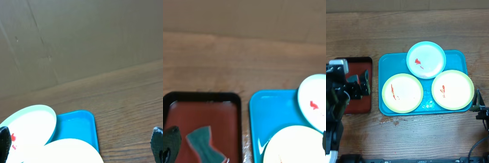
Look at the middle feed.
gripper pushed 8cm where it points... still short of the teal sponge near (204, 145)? Yep.
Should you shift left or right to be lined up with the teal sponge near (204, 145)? I'd say left.
